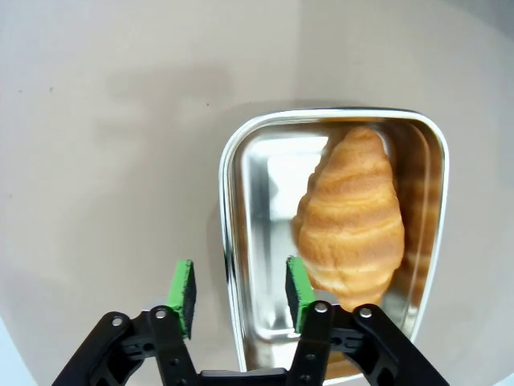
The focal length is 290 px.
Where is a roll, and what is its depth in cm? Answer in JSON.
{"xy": [351, 226], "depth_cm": 16.2}
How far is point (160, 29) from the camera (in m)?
0.160
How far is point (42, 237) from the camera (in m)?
0.192
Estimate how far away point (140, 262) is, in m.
0.203
